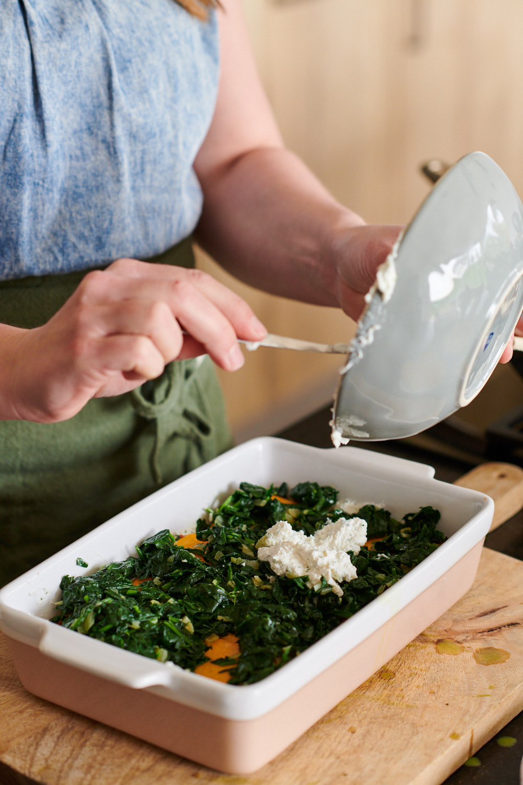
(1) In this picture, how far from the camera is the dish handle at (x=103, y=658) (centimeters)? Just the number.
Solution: 60.6
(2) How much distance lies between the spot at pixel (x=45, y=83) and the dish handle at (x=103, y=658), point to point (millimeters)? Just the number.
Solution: 381
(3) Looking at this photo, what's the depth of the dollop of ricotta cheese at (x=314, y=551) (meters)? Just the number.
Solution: 0.707
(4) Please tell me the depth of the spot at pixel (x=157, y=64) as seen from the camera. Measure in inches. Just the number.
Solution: 32.3
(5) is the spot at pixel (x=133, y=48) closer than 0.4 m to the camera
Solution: No.
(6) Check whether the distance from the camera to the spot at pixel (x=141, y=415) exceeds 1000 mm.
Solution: No.
